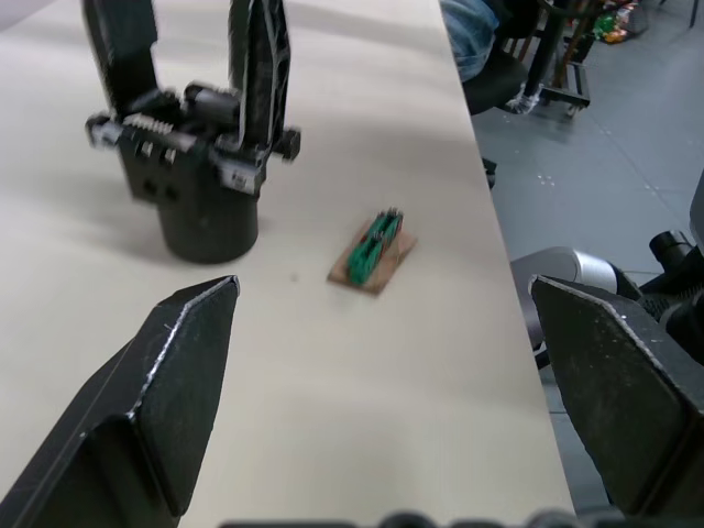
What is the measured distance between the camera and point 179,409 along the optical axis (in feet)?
0.23

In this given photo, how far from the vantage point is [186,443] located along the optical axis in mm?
70

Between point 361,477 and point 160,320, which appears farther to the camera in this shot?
point 361,477

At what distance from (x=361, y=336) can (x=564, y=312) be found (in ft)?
0.38

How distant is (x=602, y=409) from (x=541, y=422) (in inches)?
4.61

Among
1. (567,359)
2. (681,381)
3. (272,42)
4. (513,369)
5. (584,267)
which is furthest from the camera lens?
(584,267)

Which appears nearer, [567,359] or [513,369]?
[567,359]

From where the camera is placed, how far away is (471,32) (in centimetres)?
94.7

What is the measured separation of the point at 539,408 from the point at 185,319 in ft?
0.53

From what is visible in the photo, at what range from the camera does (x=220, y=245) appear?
0.20 m

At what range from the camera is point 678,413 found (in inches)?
2.39

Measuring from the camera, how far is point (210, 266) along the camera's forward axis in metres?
0.21

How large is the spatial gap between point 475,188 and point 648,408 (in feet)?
0.76

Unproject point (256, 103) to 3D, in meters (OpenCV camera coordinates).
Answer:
(-0.034, -0.056, 0.159)

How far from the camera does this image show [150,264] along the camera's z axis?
0.683 feet

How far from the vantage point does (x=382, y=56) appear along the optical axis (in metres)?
0.41

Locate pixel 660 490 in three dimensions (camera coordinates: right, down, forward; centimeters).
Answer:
(4.5, 3.4, 6.3)

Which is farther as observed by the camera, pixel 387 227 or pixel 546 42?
pixel 546 42

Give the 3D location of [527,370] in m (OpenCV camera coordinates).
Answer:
(0.079, 0.051, 0.194)

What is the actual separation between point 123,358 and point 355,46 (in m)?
0.41

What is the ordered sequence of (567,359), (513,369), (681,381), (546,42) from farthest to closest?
(546,42) → (513,369) → (567,359) → (681,381)

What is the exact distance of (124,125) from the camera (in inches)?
6.90

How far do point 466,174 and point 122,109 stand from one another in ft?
0.68
